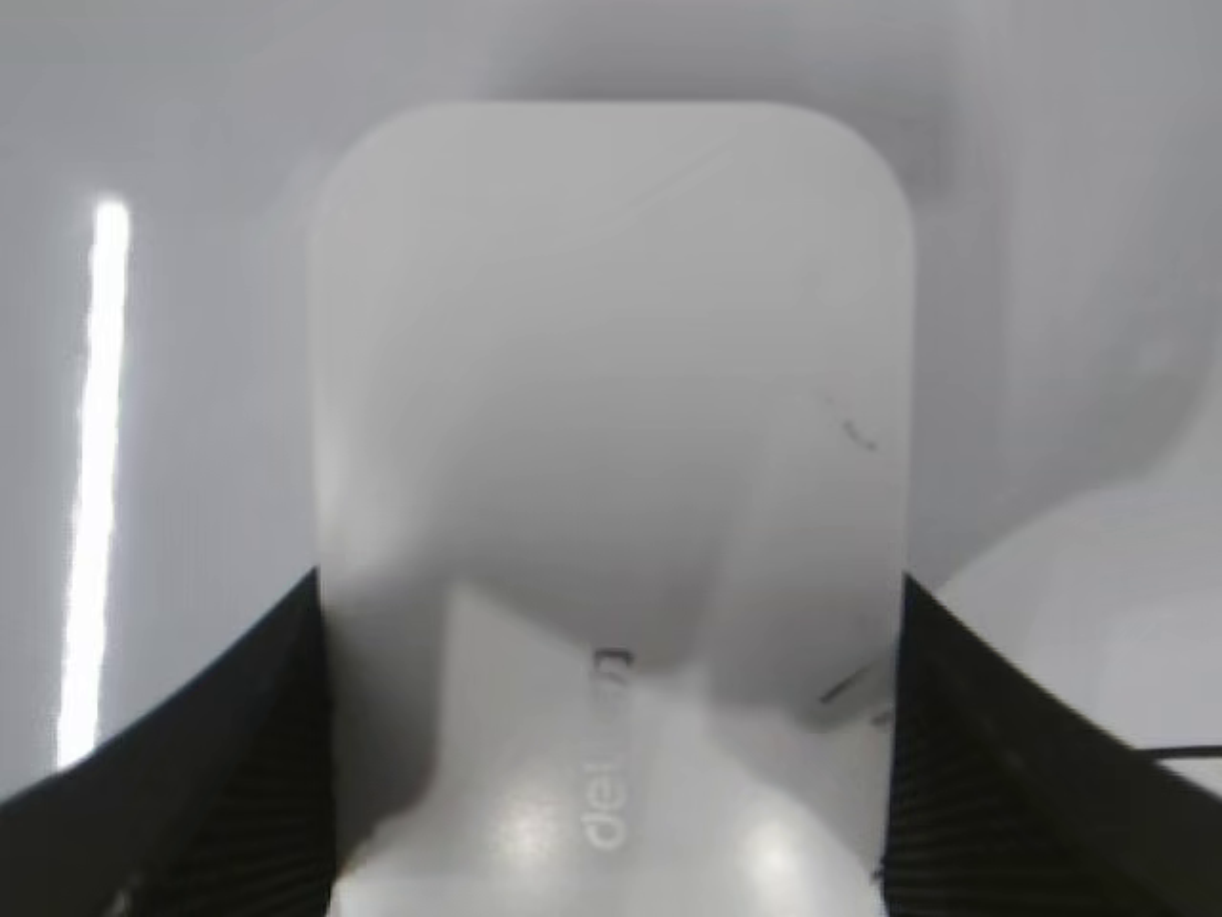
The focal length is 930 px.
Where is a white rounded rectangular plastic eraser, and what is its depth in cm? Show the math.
Pixel: (613, 329)
Edges: (320, 510), (904, 508)
Apparent size = √((904 - 320)² + (510 - 508)²) = 584 px
Real size ≈ 6.0 cm
Distance from the camera = focal length · real size / apparent size = 930 · 6.0 / 584 = 9.6 cm
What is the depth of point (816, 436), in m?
0.10
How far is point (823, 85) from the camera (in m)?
0.12
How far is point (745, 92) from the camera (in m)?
0.12
